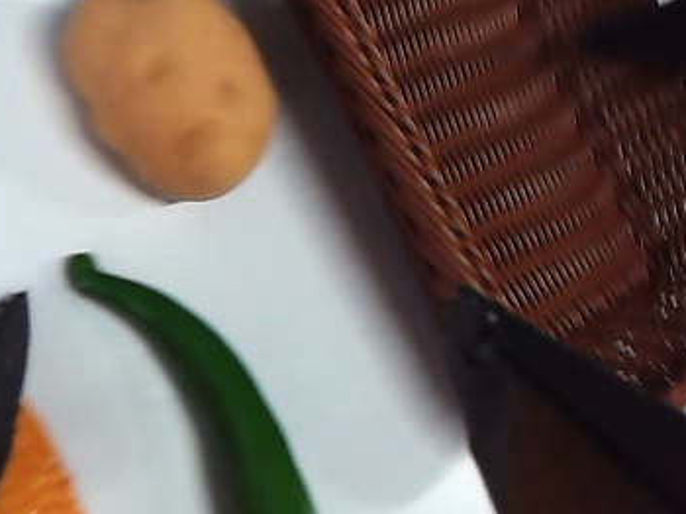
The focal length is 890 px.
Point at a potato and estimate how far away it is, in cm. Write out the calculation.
Position in the image: (167, 71)
Edge pixels: (104, 143), (236, 18)
Size in pixels = sqrt((236 - 104)**2 + (143 - 18)**2) = 182 px
True size ~ 6.9 cm
Distance from the camera = focal length * true size / size in pixels = 890 * 6.9 / 182 = 33.7 cm
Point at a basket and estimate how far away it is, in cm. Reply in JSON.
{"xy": [581, 187], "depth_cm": 45.4}
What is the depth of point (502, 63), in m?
0.473
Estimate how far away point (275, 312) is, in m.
0.356
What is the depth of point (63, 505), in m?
0.241
